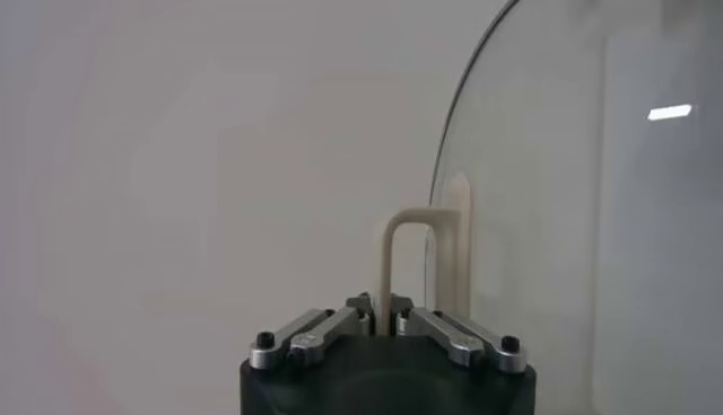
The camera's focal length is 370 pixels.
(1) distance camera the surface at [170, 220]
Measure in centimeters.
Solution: 55.7 cm.
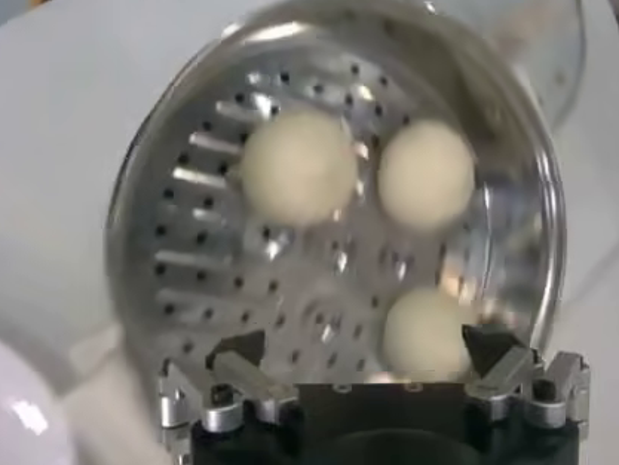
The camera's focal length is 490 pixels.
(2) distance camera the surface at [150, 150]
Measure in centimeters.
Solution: 29.5 cm.
